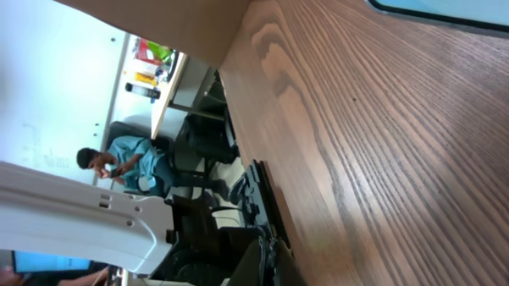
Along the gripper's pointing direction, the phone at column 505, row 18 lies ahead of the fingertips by 15.4 centimeters.
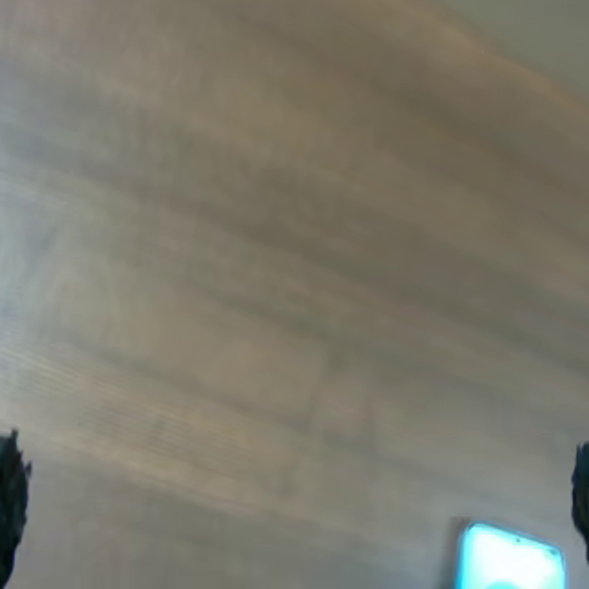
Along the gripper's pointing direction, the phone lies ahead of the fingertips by 16.1 centimeters.
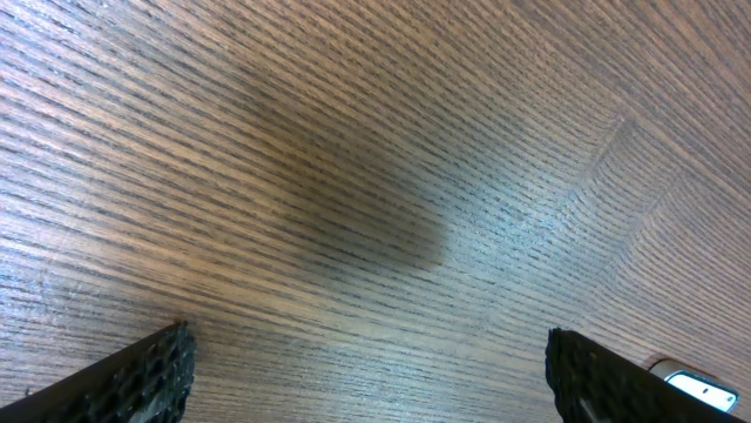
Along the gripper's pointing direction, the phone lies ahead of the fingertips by 5.1 centimeters.
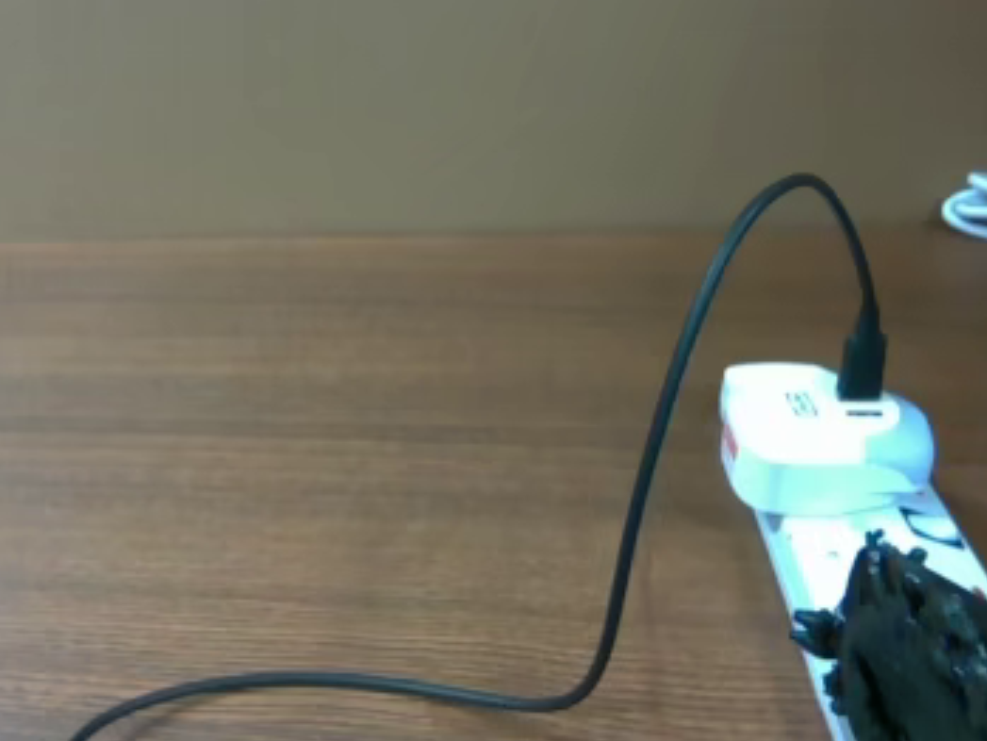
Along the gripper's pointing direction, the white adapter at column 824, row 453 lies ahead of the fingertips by 18.9 centimeters.
